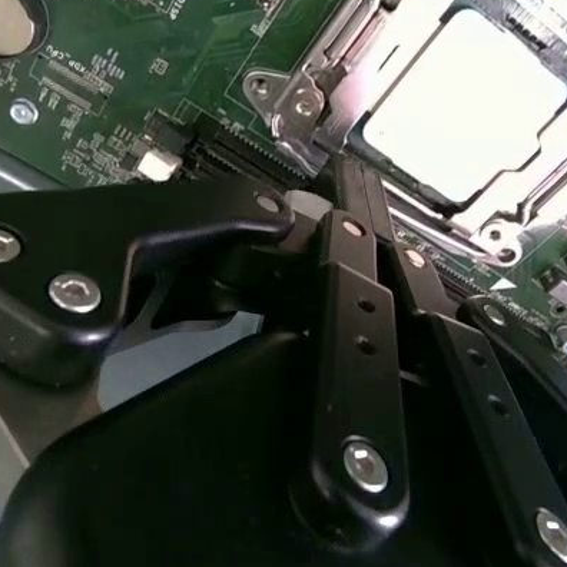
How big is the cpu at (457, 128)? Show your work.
Actual span ≈ 4.3 cm
Endpoints: (417, 178), (524, 46)
Apparent span = √((524 - 417)² + (178 - 46)²) = 170 px
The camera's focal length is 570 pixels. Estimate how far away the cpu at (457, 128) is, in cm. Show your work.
Depth = focal length × actual span / apparent span = 570 × 4.3 / 170 = 14.4 cm
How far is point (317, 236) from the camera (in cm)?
11.6
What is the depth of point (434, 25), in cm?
13.8
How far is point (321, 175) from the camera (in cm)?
15.3
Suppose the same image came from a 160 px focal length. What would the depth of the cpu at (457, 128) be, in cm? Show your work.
Depth = focal length × actual span / apparent span = 160 × 4.3 / 170 = 4.0 cm
